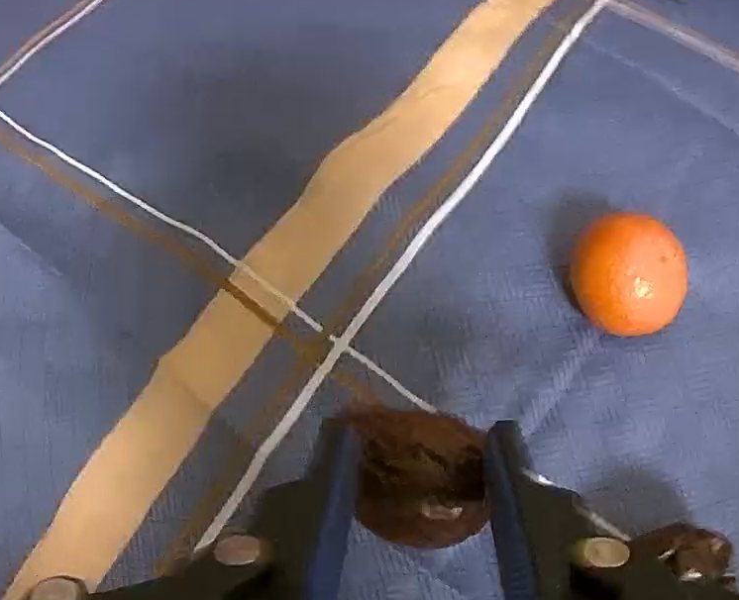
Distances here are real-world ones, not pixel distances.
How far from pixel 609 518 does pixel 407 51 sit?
196 millimetres

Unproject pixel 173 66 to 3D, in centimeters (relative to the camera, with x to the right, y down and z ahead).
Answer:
(-8.8, -10.2, 24.7)

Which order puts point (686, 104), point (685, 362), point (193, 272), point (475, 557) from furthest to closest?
point (686, 104)
point (193, 272)
point (685, 362)
point (475, 557)

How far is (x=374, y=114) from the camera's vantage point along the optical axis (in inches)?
8.94

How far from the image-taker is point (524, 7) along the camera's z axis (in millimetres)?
257

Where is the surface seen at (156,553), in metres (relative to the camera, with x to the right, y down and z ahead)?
(-0.062, 0.073, 0.157)

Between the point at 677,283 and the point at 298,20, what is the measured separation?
7.82 inches

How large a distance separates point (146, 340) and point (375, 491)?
103 millimetres

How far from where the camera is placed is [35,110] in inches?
9.48

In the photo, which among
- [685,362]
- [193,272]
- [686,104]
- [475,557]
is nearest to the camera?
[475,557]

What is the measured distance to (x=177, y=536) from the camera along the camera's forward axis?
159 millimetres

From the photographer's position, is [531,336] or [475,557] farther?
[531,336]

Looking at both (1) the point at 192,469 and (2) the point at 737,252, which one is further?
(2) the point at 737,252

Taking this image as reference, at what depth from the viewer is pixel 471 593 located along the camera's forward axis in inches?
5.90

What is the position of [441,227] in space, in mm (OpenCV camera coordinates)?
(24, -24, 202)

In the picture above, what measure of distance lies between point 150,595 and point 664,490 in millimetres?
146

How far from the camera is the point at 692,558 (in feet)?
0.410

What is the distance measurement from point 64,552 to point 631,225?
0.196 metres

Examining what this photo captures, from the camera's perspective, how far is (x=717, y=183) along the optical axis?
0.678ft

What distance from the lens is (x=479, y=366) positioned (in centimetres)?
18.0

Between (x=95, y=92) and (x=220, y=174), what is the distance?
0.087m

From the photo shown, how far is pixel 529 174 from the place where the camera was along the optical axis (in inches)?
8.31
